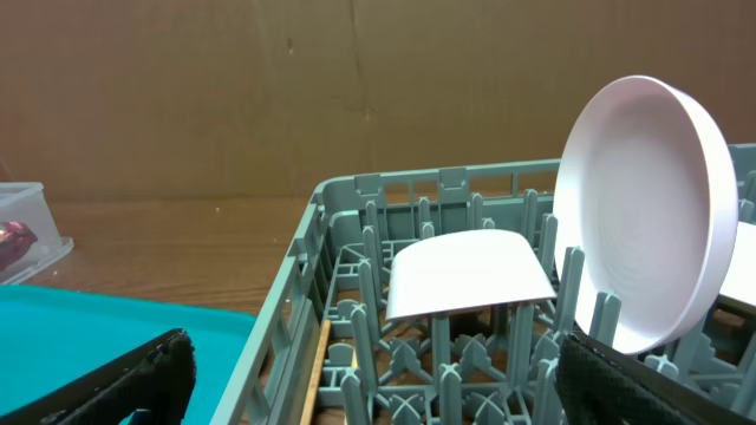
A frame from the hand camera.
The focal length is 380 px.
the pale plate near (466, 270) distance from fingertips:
15.7cm
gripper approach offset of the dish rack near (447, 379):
7.0cm
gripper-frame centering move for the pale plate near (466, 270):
Right 5.7cm, down 6.3cm
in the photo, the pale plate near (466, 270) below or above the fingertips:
Above
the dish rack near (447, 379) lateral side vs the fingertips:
Right
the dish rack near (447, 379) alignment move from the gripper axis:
Right 3.7cm, down 8.8cm
